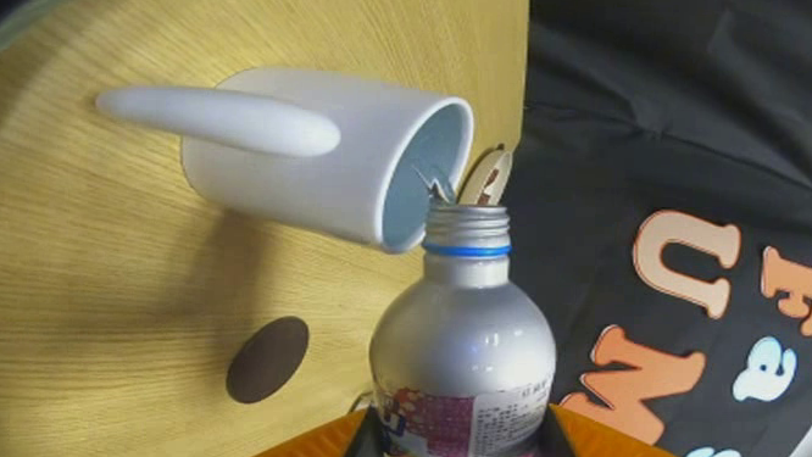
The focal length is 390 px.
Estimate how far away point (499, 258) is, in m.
0.12
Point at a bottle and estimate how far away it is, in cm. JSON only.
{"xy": [462, 354], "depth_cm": 10.5}
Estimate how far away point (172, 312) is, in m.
0.13
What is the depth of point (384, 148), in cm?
9.2
